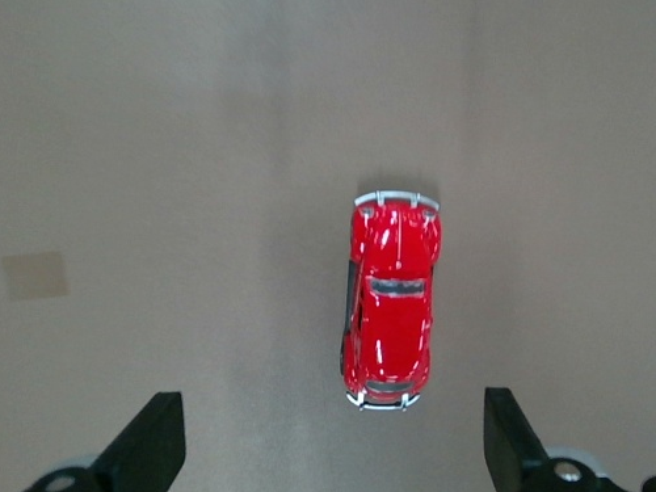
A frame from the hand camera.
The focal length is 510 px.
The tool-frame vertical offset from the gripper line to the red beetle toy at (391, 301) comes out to 1.4 cm up.
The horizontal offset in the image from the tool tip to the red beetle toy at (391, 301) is 2.1 cm right.
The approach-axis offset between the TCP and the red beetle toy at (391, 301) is 6.8 cm.
